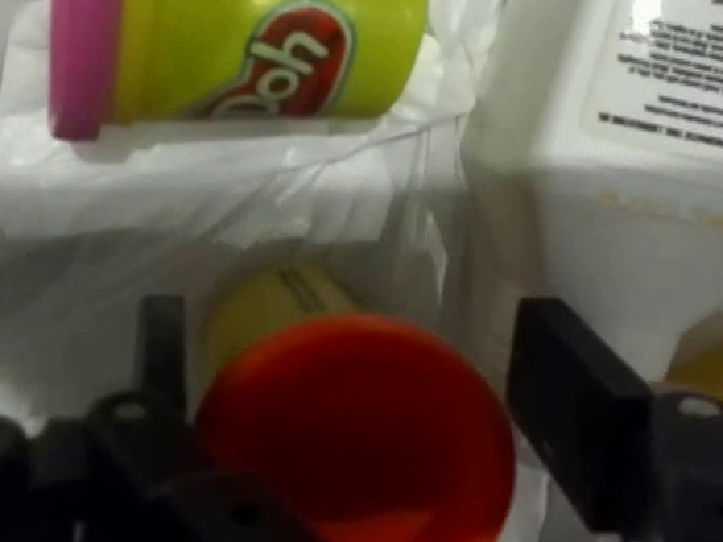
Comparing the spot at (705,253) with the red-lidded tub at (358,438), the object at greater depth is the spot at (705,253).
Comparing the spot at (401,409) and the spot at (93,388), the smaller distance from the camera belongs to the spot at (401,409).
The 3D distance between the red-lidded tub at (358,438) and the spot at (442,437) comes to 1.3 centimetres.
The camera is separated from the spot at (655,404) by 13.6 centimetres.
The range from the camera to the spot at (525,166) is 16.8 centimetres.
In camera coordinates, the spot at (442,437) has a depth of 15.6 centimetres.
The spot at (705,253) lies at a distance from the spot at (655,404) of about 4.9 centimetres.
